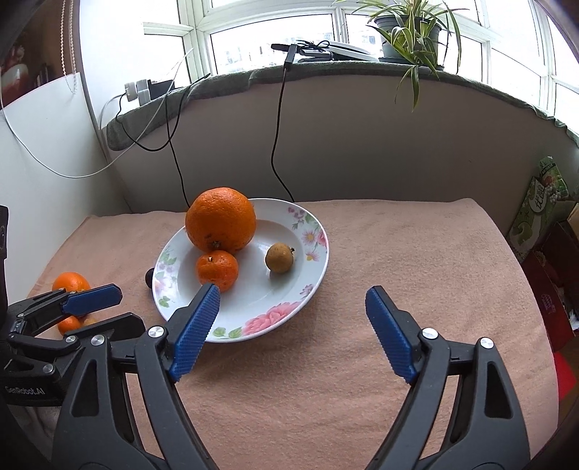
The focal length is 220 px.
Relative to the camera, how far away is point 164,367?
0.06m

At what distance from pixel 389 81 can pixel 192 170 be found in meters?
0.43

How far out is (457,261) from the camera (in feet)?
0.63

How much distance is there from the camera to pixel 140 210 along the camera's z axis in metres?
0.55

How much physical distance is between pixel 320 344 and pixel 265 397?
6.1cm

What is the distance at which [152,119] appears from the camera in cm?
34.9

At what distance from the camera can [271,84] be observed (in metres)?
0.33

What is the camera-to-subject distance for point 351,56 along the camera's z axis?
1.493ft

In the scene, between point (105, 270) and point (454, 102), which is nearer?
point (105, 270)

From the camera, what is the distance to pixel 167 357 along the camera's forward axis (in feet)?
0.20

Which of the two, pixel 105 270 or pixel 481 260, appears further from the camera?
pixel 105 270

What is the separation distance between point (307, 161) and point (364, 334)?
12.87 inches

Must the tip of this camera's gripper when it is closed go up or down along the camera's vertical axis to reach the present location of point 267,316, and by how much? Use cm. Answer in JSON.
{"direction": "down", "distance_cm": 3.1}

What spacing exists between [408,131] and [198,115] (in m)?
0.40

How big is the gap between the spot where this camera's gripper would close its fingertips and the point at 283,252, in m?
0.07

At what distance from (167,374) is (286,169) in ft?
1.32

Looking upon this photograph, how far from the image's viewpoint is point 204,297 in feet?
0.32

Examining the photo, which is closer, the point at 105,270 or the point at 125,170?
the point at 105,270

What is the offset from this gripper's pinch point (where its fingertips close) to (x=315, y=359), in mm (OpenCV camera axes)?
(18, 64, 20)

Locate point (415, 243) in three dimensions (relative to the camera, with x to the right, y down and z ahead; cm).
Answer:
(14.0, 1.7, 22.4)

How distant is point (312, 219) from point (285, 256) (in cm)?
5.1

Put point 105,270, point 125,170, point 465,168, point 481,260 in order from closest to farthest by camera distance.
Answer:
point 481,260
point 105,270
point 465,168
point 125,170

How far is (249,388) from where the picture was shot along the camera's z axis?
0.14m

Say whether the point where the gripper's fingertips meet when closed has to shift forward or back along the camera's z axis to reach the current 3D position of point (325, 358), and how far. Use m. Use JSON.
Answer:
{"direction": "forward", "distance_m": 0.019}

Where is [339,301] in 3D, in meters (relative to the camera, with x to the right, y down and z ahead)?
(0.044, 0.065, 0.188)

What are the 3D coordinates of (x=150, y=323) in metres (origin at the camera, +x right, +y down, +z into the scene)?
(-0.148, 0.100, 0.185)

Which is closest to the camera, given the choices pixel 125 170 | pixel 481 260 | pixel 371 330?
pixel 371 330
